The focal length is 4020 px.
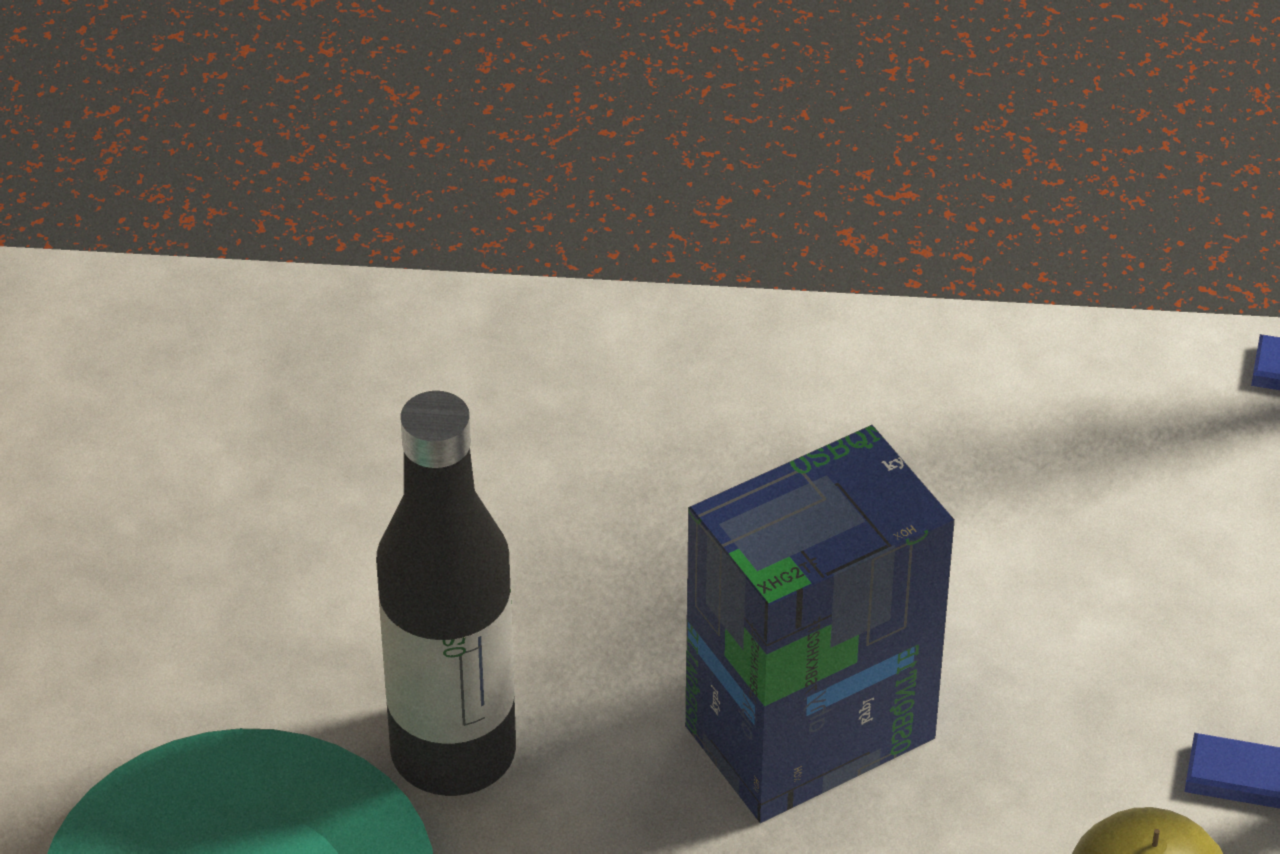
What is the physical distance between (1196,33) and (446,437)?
1.560 metres

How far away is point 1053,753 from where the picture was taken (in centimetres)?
190.6

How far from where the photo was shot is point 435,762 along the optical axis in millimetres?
1871

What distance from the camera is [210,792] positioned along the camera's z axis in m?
1.880

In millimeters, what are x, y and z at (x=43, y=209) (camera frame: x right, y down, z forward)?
(-450, -164, 3032)

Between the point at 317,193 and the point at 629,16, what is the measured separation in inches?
12.21

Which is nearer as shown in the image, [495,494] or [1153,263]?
[495,494]

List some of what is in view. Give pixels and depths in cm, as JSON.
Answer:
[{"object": "bottle", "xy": [445, 612], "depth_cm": 179.0}]

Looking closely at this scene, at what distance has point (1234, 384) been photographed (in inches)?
81.43

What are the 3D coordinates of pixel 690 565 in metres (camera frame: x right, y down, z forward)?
(0.023, 0.063, 1.826)

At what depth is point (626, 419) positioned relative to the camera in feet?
6.731

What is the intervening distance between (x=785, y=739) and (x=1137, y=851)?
0.561 feet

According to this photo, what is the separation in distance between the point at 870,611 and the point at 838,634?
0.018 meters

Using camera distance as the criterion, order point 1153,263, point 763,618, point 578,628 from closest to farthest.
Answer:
point 763,618, point 578,628, point 1153,263

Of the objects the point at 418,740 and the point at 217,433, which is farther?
the point at 217,433

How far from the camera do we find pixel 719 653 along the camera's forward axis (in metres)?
1.837

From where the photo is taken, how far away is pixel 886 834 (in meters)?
1.874

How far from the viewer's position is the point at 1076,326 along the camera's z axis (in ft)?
6.878
